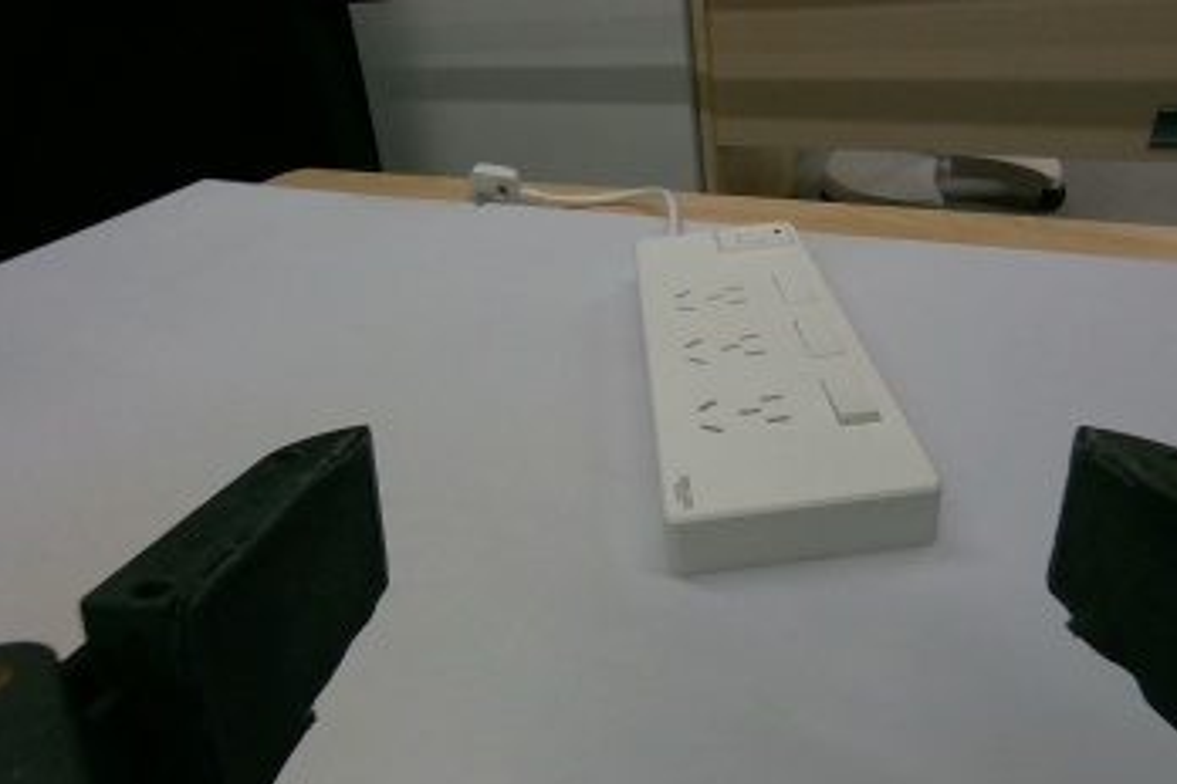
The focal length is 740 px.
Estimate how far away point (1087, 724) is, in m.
0.181
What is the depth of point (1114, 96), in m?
1.203
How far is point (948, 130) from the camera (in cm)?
134.2
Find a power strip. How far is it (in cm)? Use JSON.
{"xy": [779, 407], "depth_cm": 26.2}
